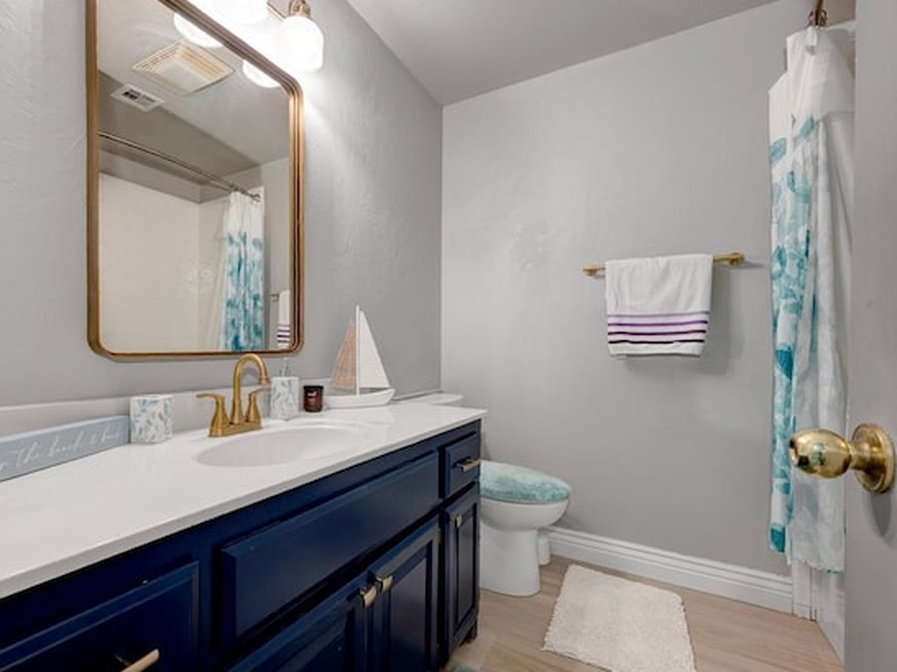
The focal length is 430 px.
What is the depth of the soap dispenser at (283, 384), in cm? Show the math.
Opposite edges: (285, 356), (285, 420)
Real span ≈ 19.1 cm
Apparent span = 420 − 356 = 64 px
Distance = focal length × real span ÷ apparent span = 430 × 19.1 ÷ 64 = 128.3 cm
